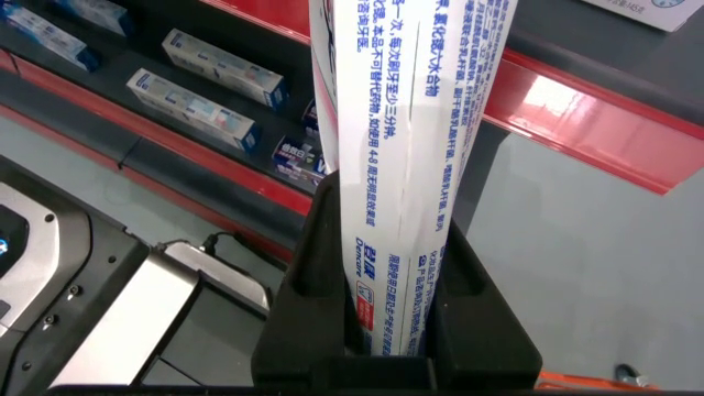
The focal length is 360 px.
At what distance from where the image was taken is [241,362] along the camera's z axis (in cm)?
26.4

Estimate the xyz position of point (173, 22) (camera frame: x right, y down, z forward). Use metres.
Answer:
(-0.354, -0.356, 0.720)

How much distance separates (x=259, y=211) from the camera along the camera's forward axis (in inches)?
38.43

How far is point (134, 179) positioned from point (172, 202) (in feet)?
0.446

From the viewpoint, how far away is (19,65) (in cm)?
69.3

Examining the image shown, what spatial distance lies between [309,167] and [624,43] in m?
0.429

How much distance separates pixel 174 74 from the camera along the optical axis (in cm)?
68.8

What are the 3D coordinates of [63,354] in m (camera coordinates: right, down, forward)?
(-0.224, 0.121, 0.282)

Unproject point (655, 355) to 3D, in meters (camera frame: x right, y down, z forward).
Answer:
(0.821, 0.420, 0.966)

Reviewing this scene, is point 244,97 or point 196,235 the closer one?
point 244,97

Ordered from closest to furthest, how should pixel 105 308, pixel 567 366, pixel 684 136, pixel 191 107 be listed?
pixel 684 136, pixel 105 308, pixel 191 107, pixel 567 366

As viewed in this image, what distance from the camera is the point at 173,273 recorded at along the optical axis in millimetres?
278

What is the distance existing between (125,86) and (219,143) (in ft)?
0.741

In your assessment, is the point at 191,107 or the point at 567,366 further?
the point at 567,366

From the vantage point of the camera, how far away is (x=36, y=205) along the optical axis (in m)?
0.309

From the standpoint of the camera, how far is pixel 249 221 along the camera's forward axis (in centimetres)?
98.0

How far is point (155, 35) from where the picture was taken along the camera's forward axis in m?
0.712

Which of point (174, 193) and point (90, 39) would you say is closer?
point (90, 39)

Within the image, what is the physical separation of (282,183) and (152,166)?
1.974 feet

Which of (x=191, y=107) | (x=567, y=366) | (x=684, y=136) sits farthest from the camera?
(x=567, y=366)

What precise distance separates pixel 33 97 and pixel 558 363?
65.90 inches

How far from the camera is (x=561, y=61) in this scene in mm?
186

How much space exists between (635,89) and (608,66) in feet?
0.058
